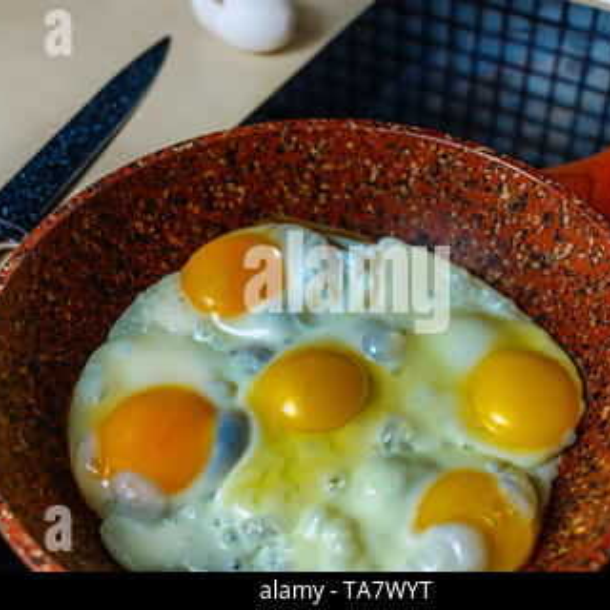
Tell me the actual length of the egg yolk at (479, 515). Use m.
0.041
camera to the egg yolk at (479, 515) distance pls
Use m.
0.471
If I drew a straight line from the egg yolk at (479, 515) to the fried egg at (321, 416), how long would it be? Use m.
0.067
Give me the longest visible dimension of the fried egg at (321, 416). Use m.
0.183
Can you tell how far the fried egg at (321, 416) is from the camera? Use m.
0.492
